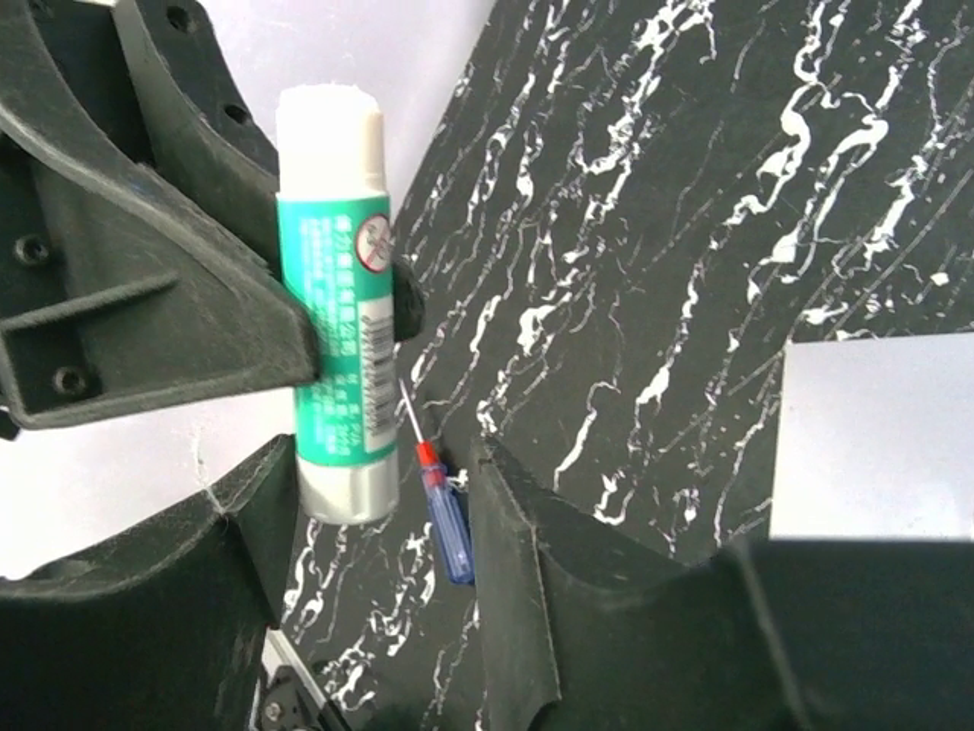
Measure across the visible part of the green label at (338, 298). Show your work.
Physical span ≈ 4.6 cm
Edges: (333, 201), (349, 464)
Span in pixels = √((349 - 333)² + (464 - 201)²) = 263 px
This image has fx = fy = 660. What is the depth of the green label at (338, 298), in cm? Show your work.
Distance from the camera = focal length × physical span / span in pixels = 660 × 4.6 / 263 = 11.5 cm
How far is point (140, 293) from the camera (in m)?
0.129
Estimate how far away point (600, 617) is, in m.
0.046
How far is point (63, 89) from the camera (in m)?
0.135
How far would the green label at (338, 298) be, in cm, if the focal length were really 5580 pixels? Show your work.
Distance from the camera = focal length × physical span / span in pixels = 5580 × 4.6 / 263 = 97.6 cm
